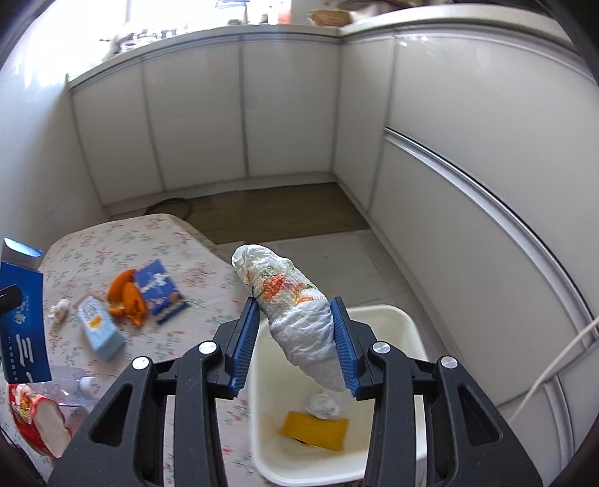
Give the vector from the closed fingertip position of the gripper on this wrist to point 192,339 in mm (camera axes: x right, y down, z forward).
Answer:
(-136, 85, 136)

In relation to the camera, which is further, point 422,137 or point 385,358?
point 422,137

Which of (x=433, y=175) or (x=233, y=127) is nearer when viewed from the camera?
(x=433, y=175)

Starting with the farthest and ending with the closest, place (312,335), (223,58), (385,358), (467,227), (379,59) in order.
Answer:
(223,58) > (379,59) > (467,227) > (312,335) > (385,358)

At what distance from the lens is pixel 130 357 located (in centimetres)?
23.2

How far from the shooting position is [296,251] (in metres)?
0.771

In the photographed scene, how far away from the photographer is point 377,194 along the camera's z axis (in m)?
0.710

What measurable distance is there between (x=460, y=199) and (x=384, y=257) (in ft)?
1.332

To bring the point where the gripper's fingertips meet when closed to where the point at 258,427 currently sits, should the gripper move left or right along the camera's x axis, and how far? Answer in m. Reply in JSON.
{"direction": "left", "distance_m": 0.040}

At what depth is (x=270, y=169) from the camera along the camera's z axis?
1.001 meters

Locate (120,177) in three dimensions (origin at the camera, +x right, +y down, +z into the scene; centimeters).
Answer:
(-81.5, -33.0, 81.2)

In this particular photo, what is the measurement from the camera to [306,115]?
85.9 centimetres

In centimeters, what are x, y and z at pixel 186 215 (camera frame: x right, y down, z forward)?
(-47.6, -14.3, 92.6)

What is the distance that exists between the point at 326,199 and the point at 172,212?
0.710 meters

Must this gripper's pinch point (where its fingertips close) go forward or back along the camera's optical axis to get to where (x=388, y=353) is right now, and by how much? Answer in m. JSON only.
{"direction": "back", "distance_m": 0.058}

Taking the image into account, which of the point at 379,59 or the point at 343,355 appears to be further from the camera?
the point at 379,59

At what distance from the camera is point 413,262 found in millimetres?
574

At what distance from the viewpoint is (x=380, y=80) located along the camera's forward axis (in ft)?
1.716

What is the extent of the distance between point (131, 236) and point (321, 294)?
1.570 ft

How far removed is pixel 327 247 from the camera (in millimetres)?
791

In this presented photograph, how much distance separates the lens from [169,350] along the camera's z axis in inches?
9.87

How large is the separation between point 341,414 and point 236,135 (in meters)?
0.998

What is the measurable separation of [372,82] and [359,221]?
53.8 cm

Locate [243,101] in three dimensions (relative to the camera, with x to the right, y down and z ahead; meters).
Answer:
(-0.203, -0.579, 0.765)

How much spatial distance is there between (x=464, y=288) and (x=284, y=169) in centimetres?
87.4

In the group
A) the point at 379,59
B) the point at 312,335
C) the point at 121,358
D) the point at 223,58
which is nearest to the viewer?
the point at 312,335

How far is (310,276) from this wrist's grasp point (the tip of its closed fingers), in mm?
570
